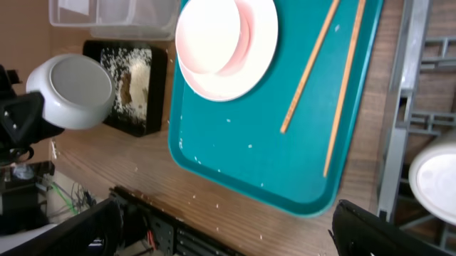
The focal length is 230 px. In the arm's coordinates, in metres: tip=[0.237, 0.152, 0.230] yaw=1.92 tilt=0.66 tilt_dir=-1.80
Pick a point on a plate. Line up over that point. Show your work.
Plate: at (221, 87)
Where the gripper would land: (329, 141)
Offset right in the image ≈ -0.162 m
Offset up in the image ≈ 0.074 m
Image right, in the arm's axes = (cos(yaw), sin(yaw)) = (cos(1.92), sin(1.92)) = (-0.342, 0.940)
Image up, in the arm's axes = (-sin(yaw), cos(yaw)) = (-0.940, -0.342)
Move = offset right × image right + offset up × image up = -0.162 × (-0.342, 0.940) + 0.074 × (-0.940, -0.342) = (-0.014, -0.178) m
Target = tip + move = (0.237, 0.152) + (-0.014, -0.178) = (0.223, -0.026) m
Distance to move = √((-0.014)² + (-0.178)²) = 0.179 m
Lined up before the move (within 0.02 m)? 0.179 ≥ 0.02, so no
